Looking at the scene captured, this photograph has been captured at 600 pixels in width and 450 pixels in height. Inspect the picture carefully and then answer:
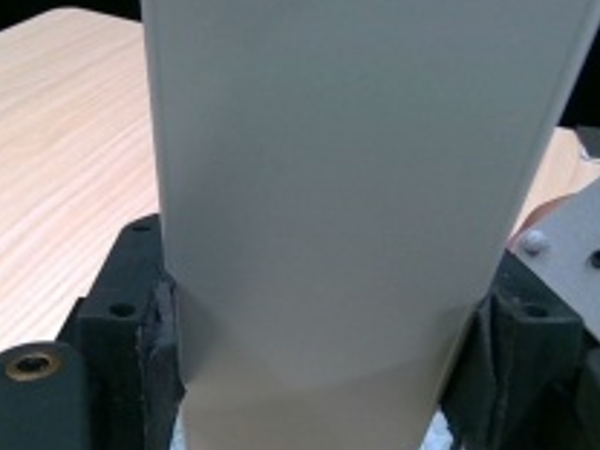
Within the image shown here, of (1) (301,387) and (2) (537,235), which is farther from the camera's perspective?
(2) (537,235)

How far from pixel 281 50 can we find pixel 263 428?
0.064 meters

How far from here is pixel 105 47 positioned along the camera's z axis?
583 millimetres

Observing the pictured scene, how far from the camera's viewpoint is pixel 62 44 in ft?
1.905

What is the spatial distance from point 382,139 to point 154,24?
0.089ft

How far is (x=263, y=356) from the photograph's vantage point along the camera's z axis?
9.1 centimetres

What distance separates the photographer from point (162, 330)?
0.082 meters

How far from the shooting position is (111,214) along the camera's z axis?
383mm

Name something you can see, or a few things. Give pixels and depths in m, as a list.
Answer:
- post [359, 217]: 0.076 m

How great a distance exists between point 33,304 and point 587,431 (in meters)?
0.303

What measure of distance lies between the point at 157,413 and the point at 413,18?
5.6 centimetres

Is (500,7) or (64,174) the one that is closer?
(500,7)

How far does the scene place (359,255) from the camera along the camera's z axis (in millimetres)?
80

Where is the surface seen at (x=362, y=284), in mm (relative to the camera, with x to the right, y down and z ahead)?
(8, 8, 82)

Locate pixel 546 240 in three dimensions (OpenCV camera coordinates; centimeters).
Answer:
(6.1, 0.4, 16.3)

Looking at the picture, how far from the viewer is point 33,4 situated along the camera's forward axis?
1147mm

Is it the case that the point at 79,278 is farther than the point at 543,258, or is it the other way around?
the point at 79,278

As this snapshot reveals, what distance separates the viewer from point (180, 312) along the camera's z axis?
0.287 ft
